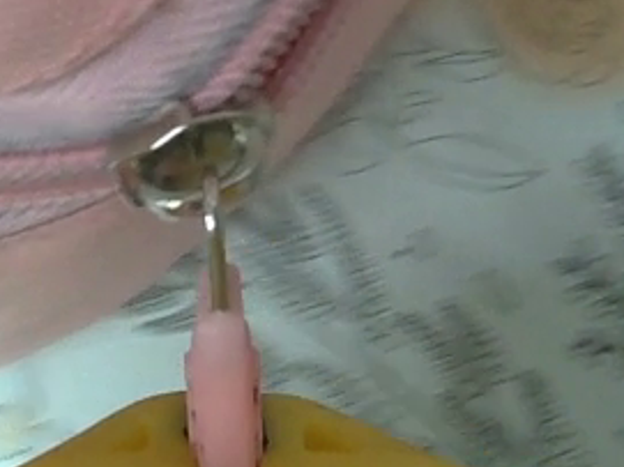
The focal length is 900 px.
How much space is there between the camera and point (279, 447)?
0.08 m

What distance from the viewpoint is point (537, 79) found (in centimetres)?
15.1

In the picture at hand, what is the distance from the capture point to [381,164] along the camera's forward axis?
14.9 centimetres

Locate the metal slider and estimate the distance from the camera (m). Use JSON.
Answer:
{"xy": [187, 166], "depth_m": 0.098}

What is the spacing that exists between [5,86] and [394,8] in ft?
0.24

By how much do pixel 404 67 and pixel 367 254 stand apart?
0.03 m

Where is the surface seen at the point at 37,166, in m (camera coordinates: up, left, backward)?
(0.007, 0.030, -0.097)

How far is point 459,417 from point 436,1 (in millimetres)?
67

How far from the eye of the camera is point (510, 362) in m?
0.15

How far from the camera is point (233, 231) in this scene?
147mm

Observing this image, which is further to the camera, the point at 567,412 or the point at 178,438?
the point at 567,412

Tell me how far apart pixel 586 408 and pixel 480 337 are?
1.9cm

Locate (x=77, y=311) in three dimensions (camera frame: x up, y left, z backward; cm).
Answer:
(-1.2, 3.5, -13.5)

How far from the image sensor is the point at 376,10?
13.5 centimetres

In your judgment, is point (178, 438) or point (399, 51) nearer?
point (178, 438)

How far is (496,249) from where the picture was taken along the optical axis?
14.9cm

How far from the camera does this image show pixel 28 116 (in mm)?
93
